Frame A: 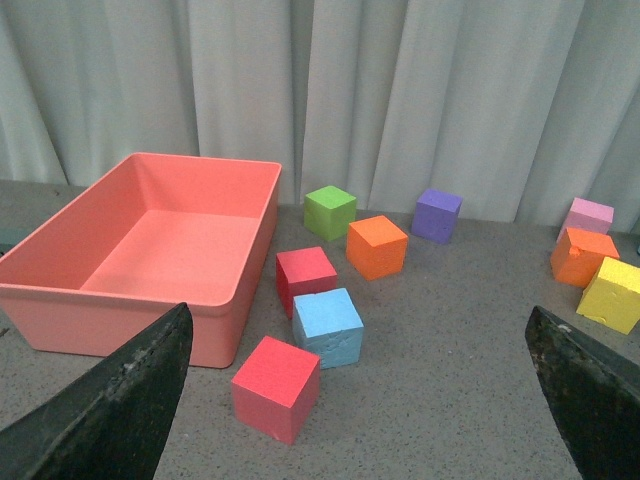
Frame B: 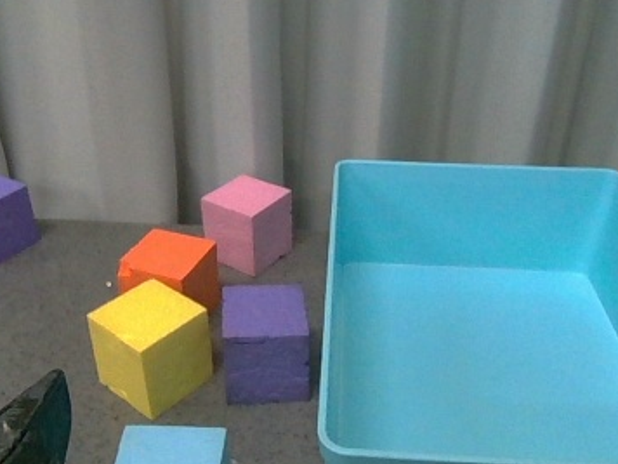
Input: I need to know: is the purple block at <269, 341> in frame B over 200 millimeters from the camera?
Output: Yes.
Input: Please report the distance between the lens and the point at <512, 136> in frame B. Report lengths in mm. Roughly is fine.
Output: 657 millimeters.
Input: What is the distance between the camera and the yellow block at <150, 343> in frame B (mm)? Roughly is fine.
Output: 444 millimeters.
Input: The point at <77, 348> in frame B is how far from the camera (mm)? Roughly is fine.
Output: 537 millimeters.
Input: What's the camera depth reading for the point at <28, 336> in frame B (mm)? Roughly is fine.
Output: 549 millimeters.
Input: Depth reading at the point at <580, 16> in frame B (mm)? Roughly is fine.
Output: 628 millimeters.
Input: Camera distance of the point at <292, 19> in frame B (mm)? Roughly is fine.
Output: 639 millimeters.
